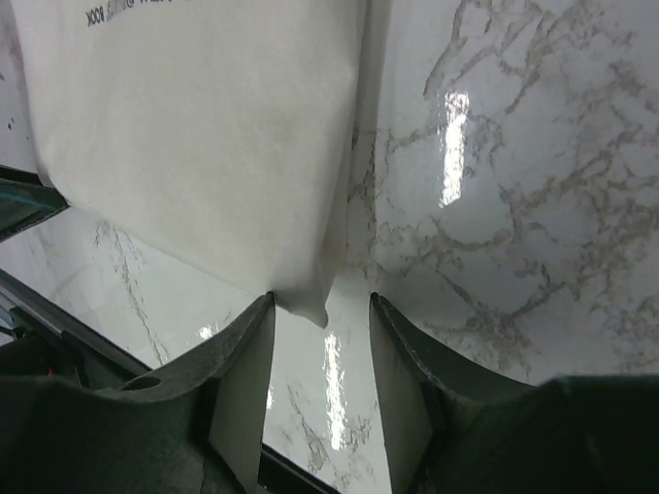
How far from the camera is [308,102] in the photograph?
0.13 meters

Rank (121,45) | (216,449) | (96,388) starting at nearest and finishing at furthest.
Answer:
(216,449) → (121,45) → (96,388)

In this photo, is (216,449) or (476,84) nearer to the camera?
(216,449)

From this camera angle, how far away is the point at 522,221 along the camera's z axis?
0.369 feet

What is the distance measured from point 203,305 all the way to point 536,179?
0.19 meters

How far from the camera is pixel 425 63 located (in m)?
0.12

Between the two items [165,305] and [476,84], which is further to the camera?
[165,305]

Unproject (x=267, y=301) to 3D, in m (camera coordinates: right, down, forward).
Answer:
(-0.021, 0.018, 0.136)

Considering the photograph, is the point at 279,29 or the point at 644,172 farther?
the point at 279,29

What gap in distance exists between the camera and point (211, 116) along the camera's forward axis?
0.527 feet

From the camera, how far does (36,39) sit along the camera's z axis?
229 mm

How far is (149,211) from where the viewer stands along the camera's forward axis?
19.7 cm

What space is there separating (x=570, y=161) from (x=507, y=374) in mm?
68

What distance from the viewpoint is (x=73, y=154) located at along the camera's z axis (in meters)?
0.23

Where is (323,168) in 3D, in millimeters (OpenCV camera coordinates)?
(-2, -26, 136)

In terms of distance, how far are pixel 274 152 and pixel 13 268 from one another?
19.65 inches

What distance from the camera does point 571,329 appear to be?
113 millimetres

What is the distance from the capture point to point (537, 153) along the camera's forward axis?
10.5 cm

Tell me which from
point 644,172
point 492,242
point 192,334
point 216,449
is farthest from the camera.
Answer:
point 192,334

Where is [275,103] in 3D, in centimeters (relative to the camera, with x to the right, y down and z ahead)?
(-1.8, -4.9, 13.7)

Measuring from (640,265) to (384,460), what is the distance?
0.13 m

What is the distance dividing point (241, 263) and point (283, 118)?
63 millimetres

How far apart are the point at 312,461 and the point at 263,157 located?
161mm
